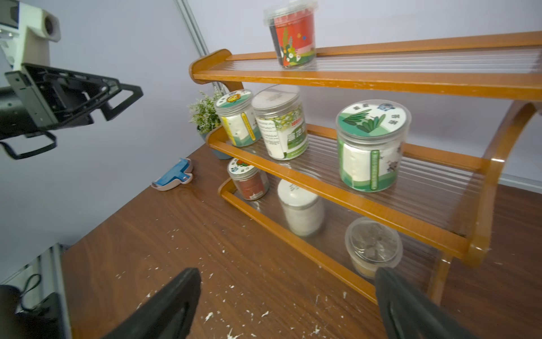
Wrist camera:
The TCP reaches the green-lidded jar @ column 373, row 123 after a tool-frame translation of 0.109 meters right, 0.035 meters up and 0.163 meters forward.
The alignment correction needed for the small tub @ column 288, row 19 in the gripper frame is 0.008 meters right and 0.136 meters up.
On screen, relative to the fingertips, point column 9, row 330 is lower.
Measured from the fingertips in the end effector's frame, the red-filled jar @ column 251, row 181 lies 0.071 meters left, 0.140 meters down and 0.339 meters forward.
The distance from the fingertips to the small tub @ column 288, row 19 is 0.247 meters.
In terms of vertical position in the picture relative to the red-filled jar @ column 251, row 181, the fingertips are further down.
